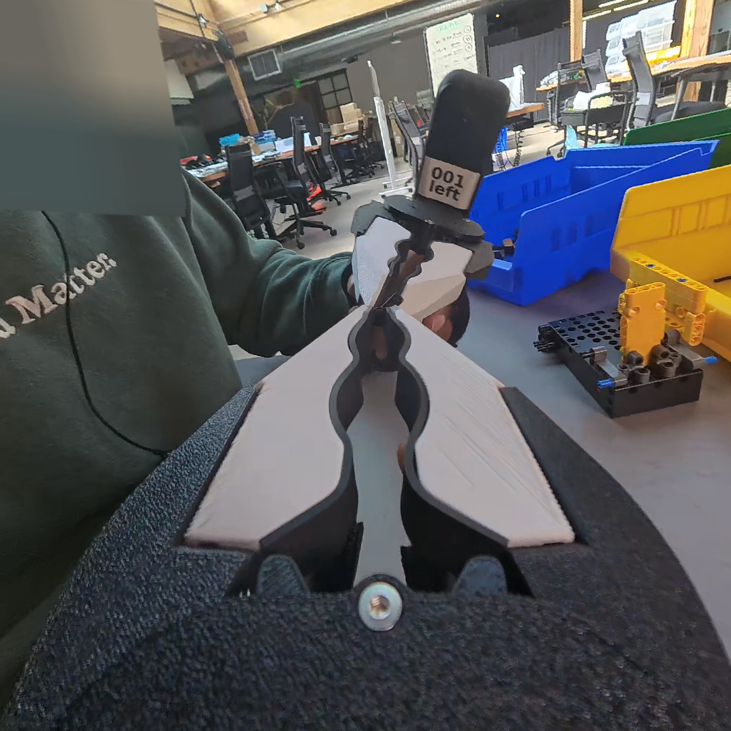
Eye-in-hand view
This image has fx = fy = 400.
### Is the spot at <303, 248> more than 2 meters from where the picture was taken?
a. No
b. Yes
b

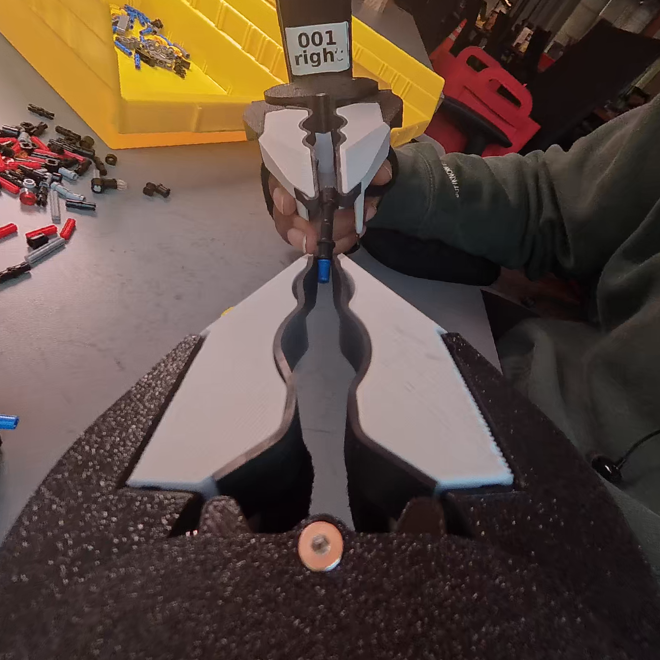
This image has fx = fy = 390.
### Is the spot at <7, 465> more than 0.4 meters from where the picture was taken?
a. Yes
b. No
b

